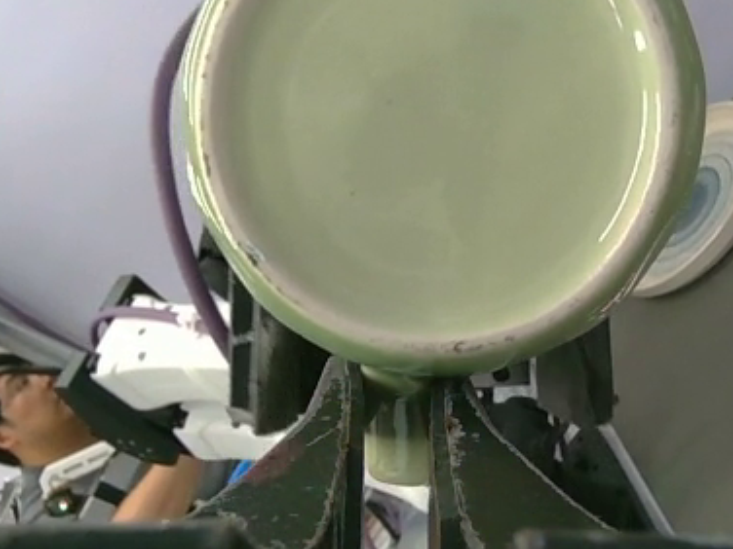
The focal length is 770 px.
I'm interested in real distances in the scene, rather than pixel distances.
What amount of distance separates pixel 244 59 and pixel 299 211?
0.075 feet

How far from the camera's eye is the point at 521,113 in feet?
0.356

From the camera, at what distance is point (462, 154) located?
0.361 feet

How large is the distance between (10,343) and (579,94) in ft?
2.645

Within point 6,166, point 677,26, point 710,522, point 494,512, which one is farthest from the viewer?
point 6,166

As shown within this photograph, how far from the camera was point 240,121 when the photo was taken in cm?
11.2

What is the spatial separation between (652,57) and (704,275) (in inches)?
21.37

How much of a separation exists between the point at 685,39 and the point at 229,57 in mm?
65

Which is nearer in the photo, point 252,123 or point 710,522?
point 252,123

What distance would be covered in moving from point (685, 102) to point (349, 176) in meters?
0.049

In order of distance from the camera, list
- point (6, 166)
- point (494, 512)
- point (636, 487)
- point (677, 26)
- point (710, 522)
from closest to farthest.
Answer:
1. point (494, 512)
2. point (677, 26)
3. point (710, 522)
4. point (636, 487)
5. point (6, 166)

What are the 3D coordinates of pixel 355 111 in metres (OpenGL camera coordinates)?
(-0.001, 0.024, -0.111)

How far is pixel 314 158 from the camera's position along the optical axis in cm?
11.3

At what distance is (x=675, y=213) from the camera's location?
11.0 cm

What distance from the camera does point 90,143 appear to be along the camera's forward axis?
737mm

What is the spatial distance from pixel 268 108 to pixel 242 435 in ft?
1.464

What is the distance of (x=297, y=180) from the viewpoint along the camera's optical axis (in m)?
0.114

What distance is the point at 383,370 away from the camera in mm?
121

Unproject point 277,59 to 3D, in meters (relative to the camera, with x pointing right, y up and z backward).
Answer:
(-0.013, 0.031, -0.111)

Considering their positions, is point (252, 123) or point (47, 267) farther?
point (47, 267)

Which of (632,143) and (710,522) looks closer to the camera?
(632,143)

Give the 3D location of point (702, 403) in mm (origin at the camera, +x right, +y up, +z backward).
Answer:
(240, -93, -527)

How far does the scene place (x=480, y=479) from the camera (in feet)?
0.287
